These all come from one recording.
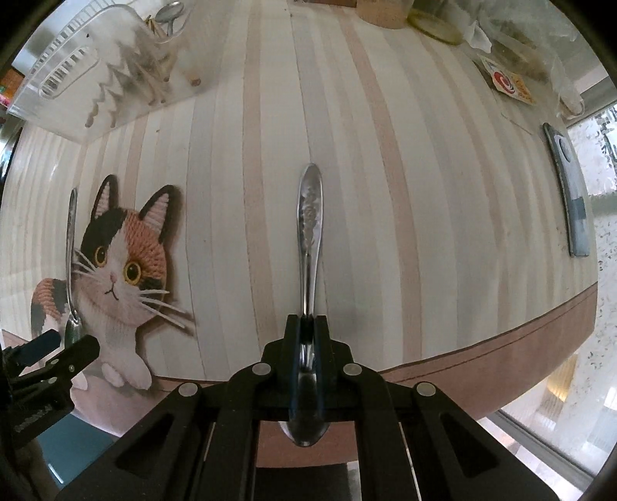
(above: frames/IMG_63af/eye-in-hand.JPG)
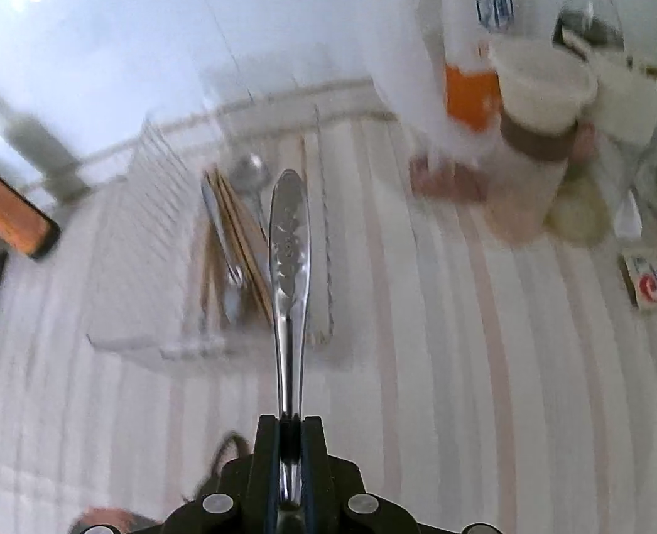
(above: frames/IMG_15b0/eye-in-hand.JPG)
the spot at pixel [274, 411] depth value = 28.2 cm
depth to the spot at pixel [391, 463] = 24.8 cm
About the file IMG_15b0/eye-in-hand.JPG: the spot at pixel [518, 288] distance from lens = 29.5 cm
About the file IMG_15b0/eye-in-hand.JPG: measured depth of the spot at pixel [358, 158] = 39.0 cm
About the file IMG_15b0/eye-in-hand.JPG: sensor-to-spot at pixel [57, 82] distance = 32.4 cm
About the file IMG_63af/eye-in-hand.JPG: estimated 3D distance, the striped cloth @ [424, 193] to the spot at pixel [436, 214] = 1.5 cm
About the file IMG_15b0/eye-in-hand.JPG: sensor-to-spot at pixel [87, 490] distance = 26.6 cm
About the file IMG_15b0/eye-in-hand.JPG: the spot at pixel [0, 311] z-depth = 40.4 cm
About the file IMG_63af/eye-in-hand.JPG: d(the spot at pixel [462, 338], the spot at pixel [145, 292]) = 21.0 cm
